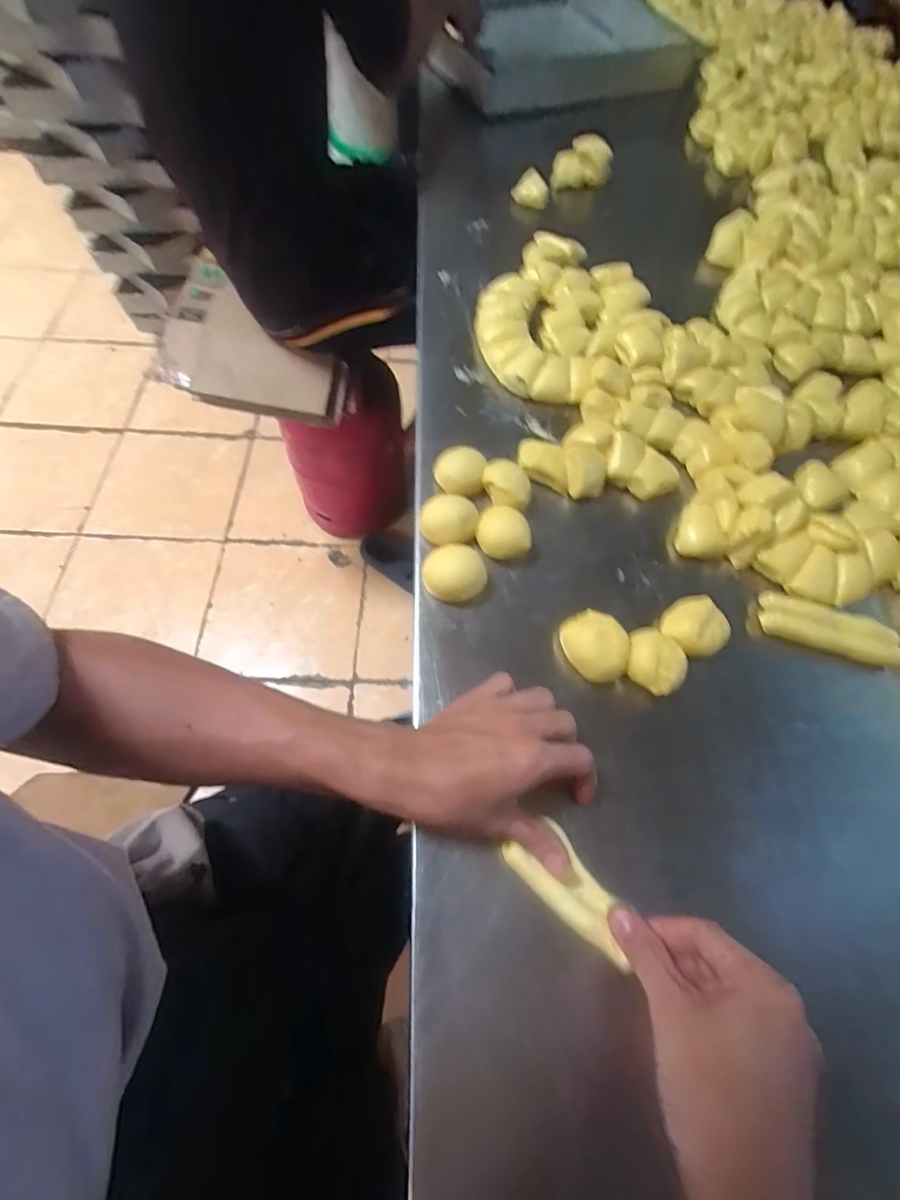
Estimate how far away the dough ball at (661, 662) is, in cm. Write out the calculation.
Edge pixels: (655, 628), (655, 697)
Physical size ~ 5.2 cm
Size in the image = 697 - 628 = 69 px
Focal length ~ 480 px
Depth = focal length * physical size / size in the image = 480 * 5.2 / 69 = 36.2 cm
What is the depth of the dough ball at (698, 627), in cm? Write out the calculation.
Edge pixels: (673, 603), (721, 650)
Physical size ~ 5.4 cm
Size in the image = sqrt((721 - 673)**2 + (650 - 603)**2) = 67 px
Depth = focal length * physical size / size in the image = 480 * 5.4 / 67 = 38.7 cm
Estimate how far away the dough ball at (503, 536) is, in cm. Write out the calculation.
Edge pixels: (474, 536), (532, 536)
Physical size ~ 4.7 cm
Size in the image = 532 - 474 = 58 px
Depth = focal length * physical size / size in the image = 480 * 4.7 / 58 = 38.9 cm
